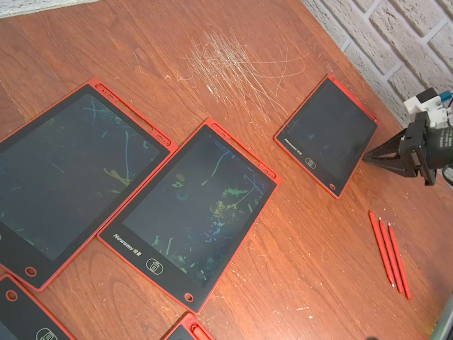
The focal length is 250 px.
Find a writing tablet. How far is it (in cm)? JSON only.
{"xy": [29, 200], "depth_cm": 27.4}
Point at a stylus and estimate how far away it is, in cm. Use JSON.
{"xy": [197, 330], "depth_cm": 28.6}
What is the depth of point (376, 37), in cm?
52.1
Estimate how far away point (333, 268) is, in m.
0.37
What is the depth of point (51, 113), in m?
0.31
